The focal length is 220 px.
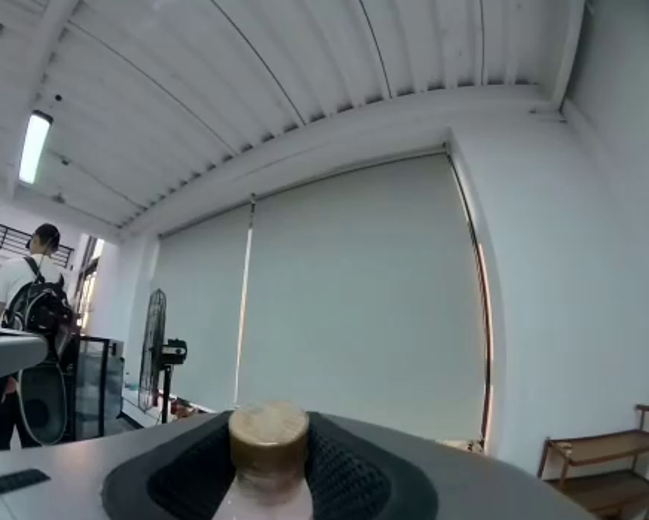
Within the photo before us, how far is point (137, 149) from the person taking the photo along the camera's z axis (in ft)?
5.594

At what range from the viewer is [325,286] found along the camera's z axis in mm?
1597

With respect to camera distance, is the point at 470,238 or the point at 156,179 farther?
the point at 156,179

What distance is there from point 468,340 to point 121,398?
3.474m

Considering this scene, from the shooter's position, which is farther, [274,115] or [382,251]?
[274,115]

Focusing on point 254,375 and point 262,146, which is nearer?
point 254,375

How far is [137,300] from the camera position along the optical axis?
7.233ft

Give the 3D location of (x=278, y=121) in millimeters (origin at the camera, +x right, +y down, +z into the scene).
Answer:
(-341, -1196, 1797)

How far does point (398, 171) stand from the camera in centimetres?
175.1

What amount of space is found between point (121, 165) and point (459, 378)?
138.61 inches

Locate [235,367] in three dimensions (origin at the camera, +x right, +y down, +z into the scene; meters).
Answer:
(-0.708, 0.874, 1.583)

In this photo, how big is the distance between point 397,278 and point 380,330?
34.7 centimetres

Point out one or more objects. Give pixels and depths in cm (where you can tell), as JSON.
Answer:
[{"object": "fan", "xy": [159, 346], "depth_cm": 98.8}, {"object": "person", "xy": [14, 281]}, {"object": "wooden shelf", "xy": [612, 479]}]

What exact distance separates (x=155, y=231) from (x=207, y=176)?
1.284 meters

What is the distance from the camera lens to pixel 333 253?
167.3cm

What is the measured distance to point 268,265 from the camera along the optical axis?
5.989ft

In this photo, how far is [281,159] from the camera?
73.57 inches

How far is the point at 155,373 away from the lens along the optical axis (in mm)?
922
